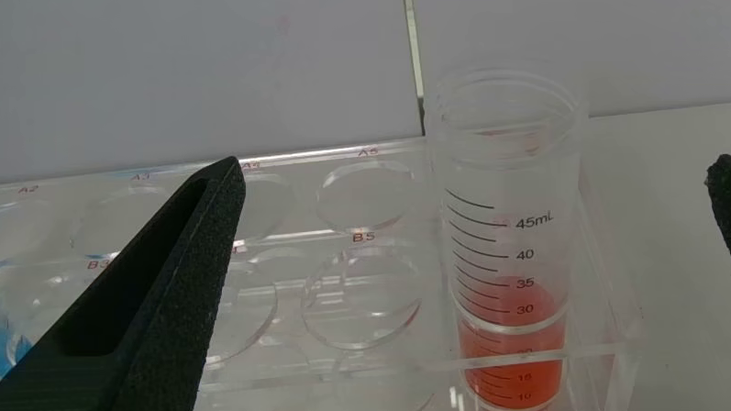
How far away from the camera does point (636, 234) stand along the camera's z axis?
0.249 metres

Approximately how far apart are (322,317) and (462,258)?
4.54 inches

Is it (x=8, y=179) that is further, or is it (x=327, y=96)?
(x=8, y=179)

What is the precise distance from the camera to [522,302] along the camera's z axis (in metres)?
0.128

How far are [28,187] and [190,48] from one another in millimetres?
132

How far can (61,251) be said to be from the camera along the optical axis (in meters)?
0.301

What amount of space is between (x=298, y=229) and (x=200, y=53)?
97mm

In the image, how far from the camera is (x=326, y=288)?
0.240m

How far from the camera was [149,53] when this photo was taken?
0.287 meters

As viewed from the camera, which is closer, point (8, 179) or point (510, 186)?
point (510, 186)

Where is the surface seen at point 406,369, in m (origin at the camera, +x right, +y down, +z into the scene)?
(0.015, 0.058, 0.211)

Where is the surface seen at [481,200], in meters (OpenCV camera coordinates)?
(0.022, -0.001, 0.110)

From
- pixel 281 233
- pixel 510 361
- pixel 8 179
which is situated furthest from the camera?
pixel 8 179

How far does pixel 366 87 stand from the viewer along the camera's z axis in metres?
0.293

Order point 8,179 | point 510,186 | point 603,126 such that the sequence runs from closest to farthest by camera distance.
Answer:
point 510,186, point 603,126, point 8,179

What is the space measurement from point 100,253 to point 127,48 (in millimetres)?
97

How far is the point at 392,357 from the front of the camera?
21.5 centimetres

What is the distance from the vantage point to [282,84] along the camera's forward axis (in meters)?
0.295

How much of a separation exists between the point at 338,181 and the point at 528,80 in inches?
4.16

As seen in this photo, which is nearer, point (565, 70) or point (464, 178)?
point (464, 178)

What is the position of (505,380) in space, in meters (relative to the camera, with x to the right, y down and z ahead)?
(0.037, 0.046, 0.153)

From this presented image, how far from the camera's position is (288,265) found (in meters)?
0.251

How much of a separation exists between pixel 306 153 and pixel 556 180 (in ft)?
0.718
